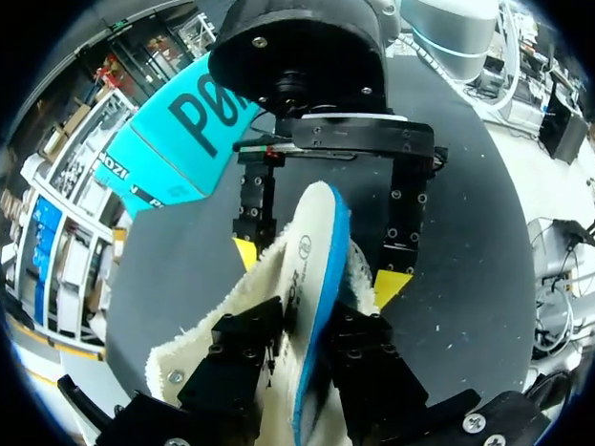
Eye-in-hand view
Looking at this photo, is the point at 203,147 farther from the camera than the point at 367,173?
[A] No
[B] Yes
=> [B] Yes
Depth estimate for the point at 278,198, please.
[A] 34.9 cm
[B] 59.6 cm
[C] 20.4 cm
[D] 12.0 cm
=> [C] 20.4 cm
Give me the range from the camera to the point at 291,205.
[A] 11.8 cm
[B] 7.2 cm
[C] 19.4 cm
=> [C] 19.4 cm
Compare the point at 155,310 with the point at 232,115: which one is closer to the camera?
[A] the point at 232,115
[B] the point at 155,310
=> [B] the point at 155,310
How distant is the point at 203,147 from the point at 232,115?
[A] 8.4 cm
[B] 12.9 cm
=> [A] 8.4 cm
What's the straight distance from the point at 428,293 over to the point at 291,205?
[A] 14.3 cm
[B] 24.2 cm
[C] 41.0 cm
[D] 8.4 cm
=> [A] 14.3 cm
So is the point at 428,293 further from the camera than 8 cm, would you say?
[A] Yes
[B] No
=> [A] Yes
